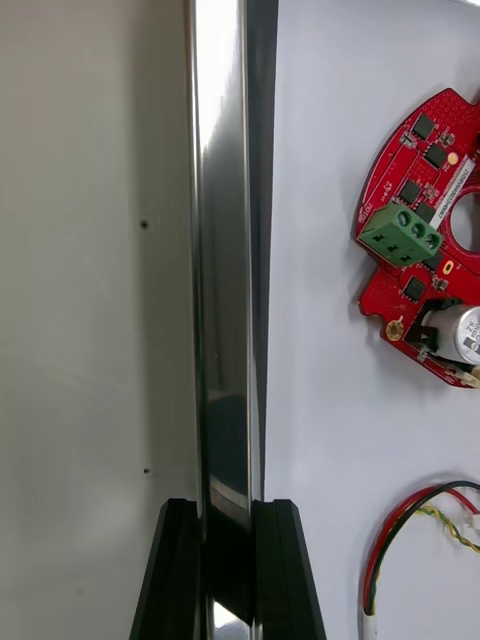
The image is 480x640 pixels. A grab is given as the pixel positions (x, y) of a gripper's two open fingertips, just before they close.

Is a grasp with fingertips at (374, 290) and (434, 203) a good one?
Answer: Yes

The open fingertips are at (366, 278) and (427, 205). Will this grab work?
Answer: Yes

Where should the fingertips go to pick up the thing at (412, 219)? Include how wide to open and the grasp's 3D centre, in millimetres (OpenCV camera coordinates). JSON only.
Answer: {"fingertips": [[363, 285], [424, 188]], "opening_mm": 34, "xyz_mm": [48, -24, 115]}

